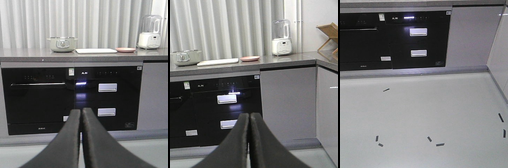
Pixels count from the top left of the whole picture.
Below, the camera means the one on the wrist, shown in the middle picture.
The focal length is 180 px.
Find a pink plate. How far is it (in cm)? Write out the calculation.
Pixel: (250, 58)
Endpoints: (239, 58), (259, 58)
Size in pixels = 259 - 239 = 20 px
Physical size ≈ 18.9 cm
Depth = focal length × physical size / size in pixels = 180 × 18.9 / 20 = 170.1 cm
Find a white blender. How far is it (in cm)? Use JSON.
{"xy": [282, 37], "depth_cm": 189.8}
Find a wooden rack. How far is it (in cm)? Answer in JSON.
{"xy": [337, 36], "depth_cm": 173.1}
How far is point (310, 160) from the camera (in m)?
1.497
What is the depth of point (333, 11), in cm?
195.5
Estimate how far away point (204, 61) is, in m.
1.835
